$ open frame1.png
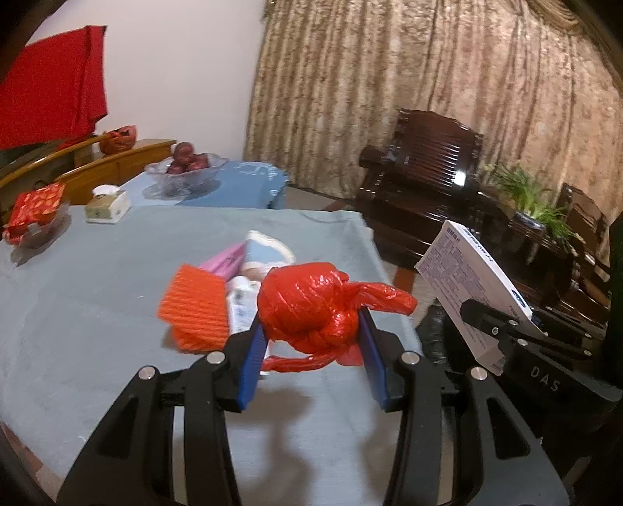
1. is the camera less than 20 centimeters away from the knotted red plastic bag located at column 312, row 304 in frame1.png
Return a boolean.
True
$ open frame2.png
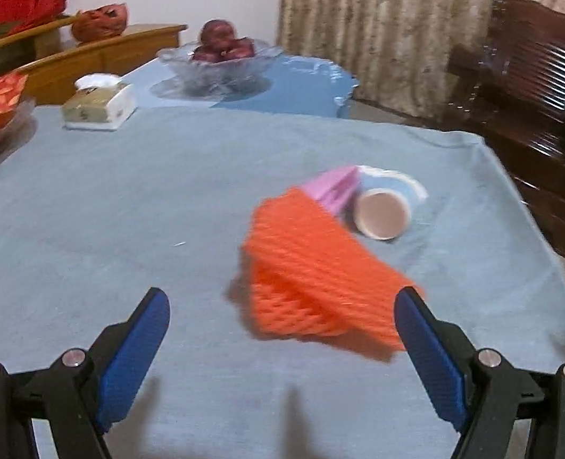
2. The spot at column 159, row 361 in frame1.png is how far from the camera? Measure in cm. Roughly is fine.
22 centimeters or so.
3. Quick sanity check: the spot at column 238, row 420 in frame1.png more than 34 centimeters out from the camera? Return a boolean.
False
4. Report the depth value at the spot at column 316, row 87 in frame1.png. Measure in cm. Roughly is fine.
Its depth is about 185 centimeters.
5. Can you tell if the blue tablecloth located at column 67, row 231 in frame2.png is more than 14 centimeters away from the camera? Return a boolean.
True
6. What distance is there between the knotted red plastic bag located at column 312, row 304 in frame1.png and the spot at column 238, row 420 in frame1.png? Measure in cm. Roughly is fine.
It comes to 17 centimeters.
